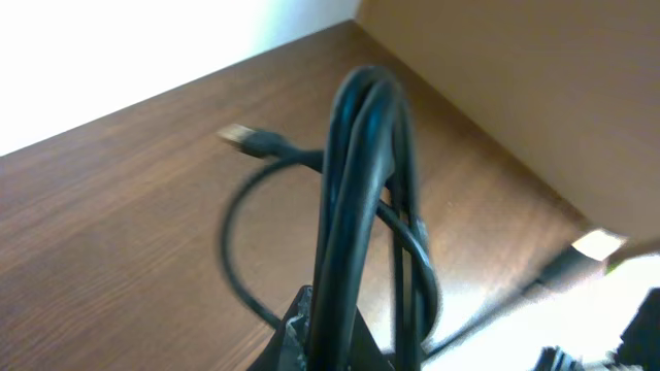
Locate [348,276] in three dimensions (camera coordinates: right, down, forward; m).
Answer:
(0.003, 0.018, 0.065)

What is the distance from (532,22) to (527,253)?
435 millimetres

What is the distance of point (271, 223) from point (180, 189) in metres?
0.139

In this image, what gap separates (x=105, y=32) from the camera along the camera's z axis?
0.415 metres

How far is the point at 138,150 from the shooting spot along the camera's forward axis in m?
0.491

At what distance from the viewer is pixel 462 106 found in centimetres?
79.3

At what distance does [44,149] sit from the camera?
449 mm

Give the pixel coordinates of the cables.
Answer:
(361, 186)

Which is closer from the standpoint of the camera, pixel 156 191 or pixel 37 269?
pixel 37 269

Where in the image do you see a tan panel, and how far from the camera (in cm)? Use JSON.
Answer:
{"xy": [516, 82], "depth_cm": 69.1}

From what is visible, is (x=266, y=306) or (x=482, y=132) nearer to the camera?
(x=266, y=306)

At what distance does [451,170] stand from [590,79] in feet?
0.961

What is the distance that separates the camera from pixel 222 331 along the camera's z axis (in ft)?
1.327

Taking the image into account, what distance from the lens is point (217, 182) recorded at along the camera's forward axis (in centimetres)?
50.4

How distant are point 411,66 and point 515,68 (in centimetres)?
23.5

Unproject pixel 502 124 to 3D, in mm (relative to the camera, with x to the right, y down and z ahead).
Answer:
(388, -140, 751)

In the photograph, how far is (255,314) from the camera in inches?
16.80

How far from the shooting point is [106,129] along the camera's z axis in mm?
492

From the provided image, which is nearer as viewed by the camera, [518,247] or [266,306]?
[266,306]

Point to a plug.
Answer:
[239,136]
